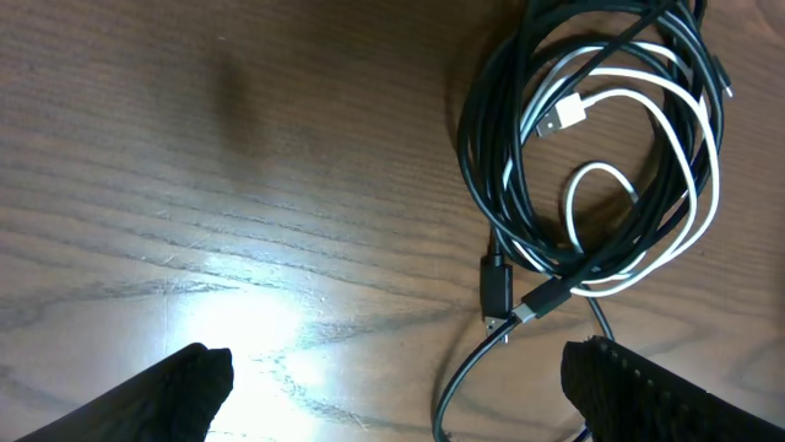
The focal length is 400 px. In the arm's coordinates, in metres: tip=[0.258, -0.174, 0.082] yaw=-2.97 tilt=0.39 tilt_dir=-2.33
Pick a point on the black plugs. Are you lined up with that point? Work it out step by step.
Black plugs: at (493, 291)
Spot straight below the gripper: (329, 253)
Gap right in the picture ≈ 0.080 m
Gap up in the picture ≈ -0.024 m
Picture right, in the arm's axes = (cos(yaw), sin(yaw)) = (cos(-2.97), sin(-2.97)) = (-0.985, -0.171)
Picture up, in the arm's axes = (-sin(yaw), cos(yaw)) = (0.171, -0.985)
Move = gap right × picture right + gap up × picture up = 0.080 × (-0.985, -0.171) + (-0.024) × (0.171, -0.985) = (-0.083, 0.010) m
Goal = tip + move = (0.258, -0.174) + (-0.083, 0.010) = (0.175, -0.164) m
Distance to move = √((-0.083)² + 0.010²) = 0.084 m
Lined up (within 0.02 m)? 0.084 ≥ 0.02, so no
